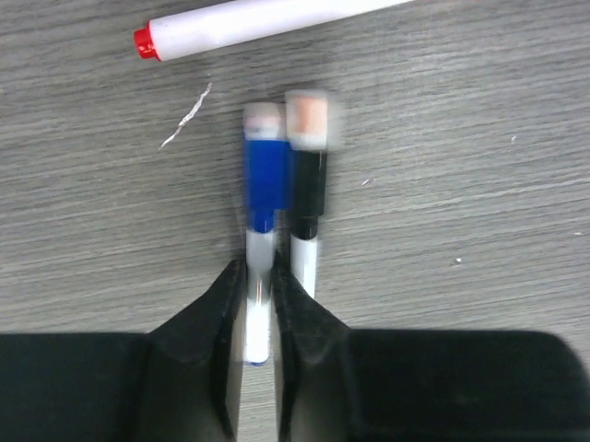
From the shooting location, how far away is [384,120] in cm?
12.4

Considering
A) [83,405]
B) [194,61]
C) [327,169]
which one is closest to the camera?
[83,405]

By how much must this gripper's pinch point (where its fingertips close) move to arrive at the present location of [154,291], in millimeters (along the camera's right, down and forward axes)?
(-40, 9, 2)

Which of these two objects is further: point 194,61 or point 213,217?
point 213,217

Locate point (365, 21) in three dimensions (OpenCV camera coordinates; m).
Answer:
(0.019, -0.053, 0.108)

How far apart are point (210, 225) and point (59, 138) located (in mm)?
54

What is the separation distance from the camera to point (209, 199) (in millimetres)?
131

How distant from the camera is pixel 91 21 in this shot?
0.10m

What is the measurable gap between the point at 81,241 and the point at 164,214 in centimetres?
3.2

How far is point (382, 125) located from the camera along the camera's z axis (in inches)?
4.91

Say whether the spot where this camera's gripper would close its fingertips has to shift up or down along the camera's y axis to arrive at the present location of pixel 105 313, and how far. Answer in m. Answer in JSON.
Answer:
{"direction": "down", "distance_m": 0.019}

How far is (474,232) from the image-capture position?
152 millimetres

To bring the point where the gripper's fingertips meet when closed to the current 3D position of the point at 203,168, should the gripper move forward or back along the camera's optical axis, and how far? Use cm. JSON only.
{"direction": "back", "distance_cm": 2.3}

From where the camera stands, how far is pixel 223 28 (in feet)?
0.32

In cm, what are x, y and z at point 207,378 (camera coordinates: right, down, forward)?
(-1.3, 2.3, 5.7)

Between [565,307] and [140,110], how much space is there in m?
0.19

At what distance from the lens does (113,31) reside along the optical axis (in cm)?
10.1

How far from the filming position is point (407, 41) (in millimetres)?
112

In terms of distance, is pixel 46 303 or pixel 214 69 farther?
pixel 46 303

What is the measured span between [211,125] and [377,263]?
81 mm

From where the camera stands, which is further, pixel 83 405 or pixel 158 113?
pixel 158 113

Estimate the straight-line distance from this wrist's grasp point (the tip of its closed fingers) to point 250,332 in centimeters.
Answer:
2.7

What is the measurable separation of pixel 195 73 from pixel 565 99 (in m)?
0.11

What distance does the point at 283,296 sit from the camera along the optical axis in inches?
4.13

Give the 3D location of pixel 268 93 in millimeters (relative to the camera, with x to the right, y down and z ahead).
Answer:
(-8, -37, 115)

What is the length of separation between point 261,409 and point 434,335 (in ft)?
0.62

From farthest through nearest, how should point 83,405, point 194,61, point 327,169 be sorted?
point 327,169 > point 194,61 > point 83,405
